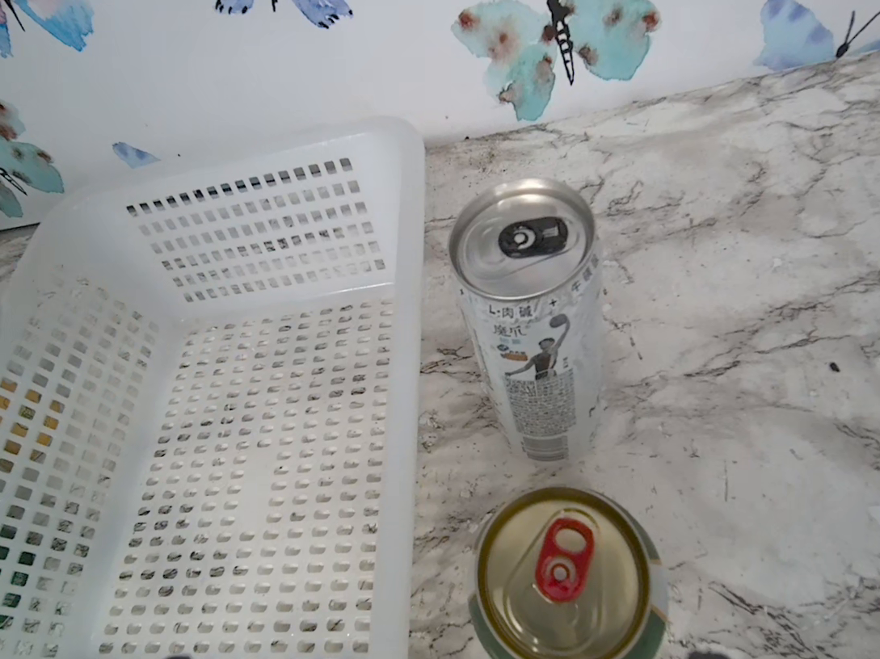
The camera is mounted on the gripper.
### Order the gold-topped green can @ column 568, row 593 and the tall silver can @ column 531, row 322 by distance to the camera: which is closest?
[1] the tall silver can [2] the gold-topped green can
[2] the gold-topped green can

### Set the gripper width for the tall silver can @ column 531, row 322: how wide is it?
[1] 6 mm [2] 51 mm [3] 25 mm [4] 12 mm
[2] 51 mm

